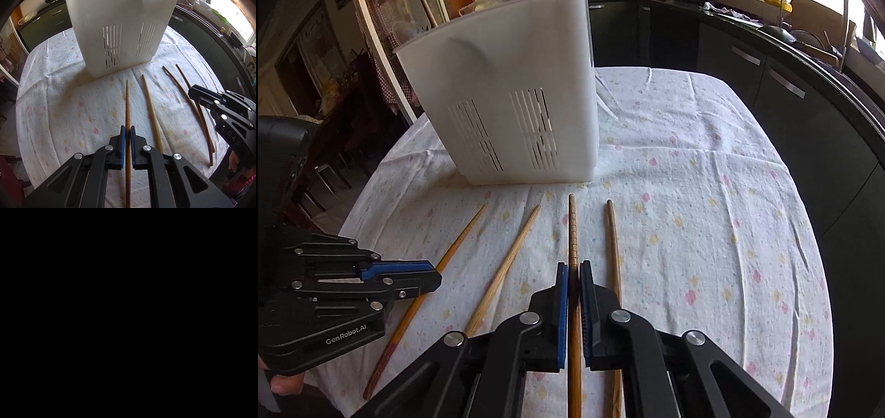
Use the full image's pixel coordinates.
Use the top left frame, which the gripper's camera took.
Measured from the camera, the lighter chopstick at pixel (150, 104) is sixteen centimetres away.
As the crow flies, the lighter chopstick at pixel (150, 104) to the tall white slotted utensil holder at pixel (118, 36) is eleven centimetres.
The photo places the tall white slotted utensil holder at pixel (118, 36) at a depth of ten centimetres.
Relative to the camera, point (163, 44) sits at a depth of twenty-two centimetres.
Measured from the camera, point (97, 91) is sixteen centimetres away.
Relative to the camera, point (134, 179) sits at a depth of twelve centimetres.
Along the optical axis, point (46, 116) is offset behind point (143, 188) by two centimetres.
